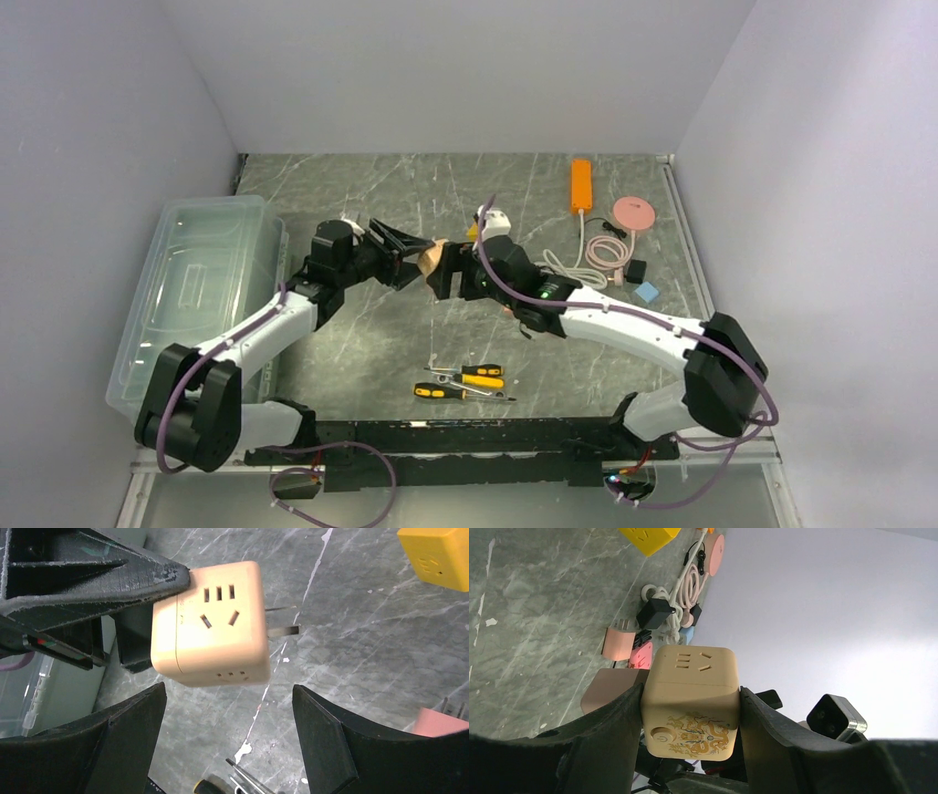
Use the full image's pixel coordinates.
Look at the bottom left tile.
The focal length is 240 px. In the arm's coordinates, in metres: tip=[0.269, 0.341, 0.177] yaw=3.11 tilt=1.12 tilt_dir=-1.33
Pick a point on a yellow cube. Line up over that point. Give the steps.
Yellow cube: at (437, 555)
Where the gripper would land: (229, 689)
Gap right in the image: about 0.135 m
Gap up in the image: about 0.111 m
Image right, in the arm's axes = (cos(yaw), sin(yaw)) = (cos(3.11), sin(3.11)) = (-1.000, 0.032)
Image up, in the arm's axes = (-sin(yaw), cos(yaw)) = (-0.032, -1.000)
Move = gap right * image right + gap up * image up = 0.135 * (-1.000, 0.032) + 0.111 * (-0.032, -1.000) = (-0.139, -0.107) m
Goal = tip + move = (0.269, 0.341) + (-0.139, -0.107) = (0.130, 0.234) m
Distance to move = sqrt((-0.139)^2 + (-0.107)^2) = 0.175 m
Lined up already (within 0.02 m)? 0.175 >= 0.02, so no
